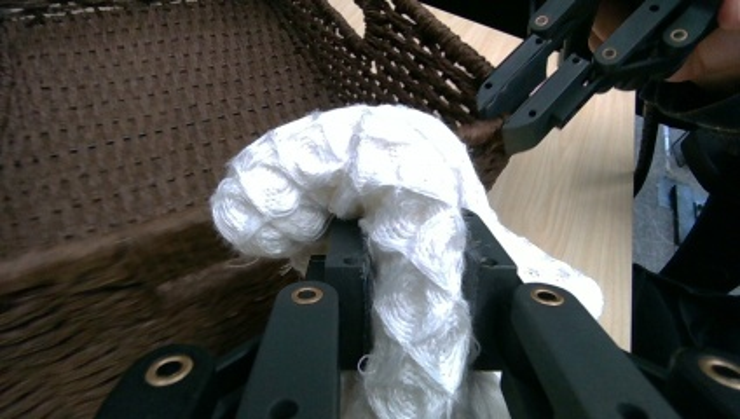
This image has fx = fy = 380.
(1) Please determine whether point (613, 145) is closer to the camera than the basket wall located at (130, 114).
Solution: No.
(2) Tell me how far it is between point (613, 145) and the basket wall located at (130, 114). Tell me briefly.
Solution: About 43.0 centimetres, straight-line.
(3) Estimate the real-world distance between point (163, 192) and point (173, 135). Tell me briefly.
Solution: ~5.8 centimetres
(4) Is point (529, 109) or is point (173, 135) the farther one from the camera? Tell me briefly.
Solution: That's point (173, 135).
